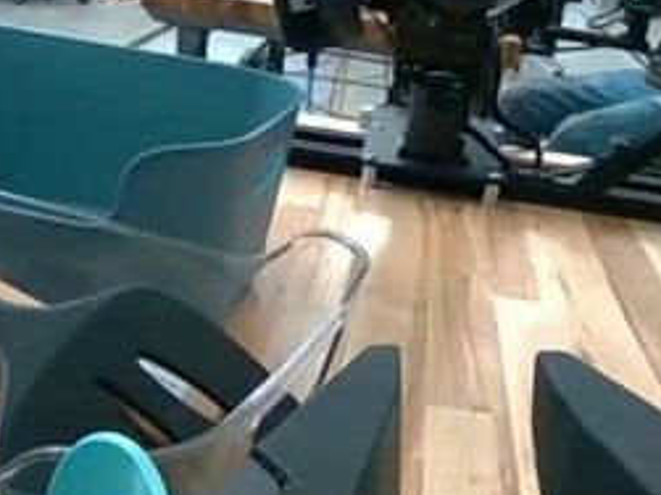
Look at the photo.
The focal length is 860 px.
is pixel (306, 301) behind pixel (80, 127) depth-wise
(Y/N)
N.
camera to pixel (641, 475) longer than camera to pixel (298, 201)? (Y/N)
N.
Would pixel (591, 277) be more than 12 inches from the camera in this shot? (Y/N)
Y.
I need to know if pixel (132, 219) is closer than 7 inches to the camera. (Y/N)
N.
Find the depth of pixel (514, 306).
I'd say 19.7 inches.
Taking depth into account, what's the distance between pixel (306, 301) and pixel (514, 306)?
I'd say 4.9 inches.
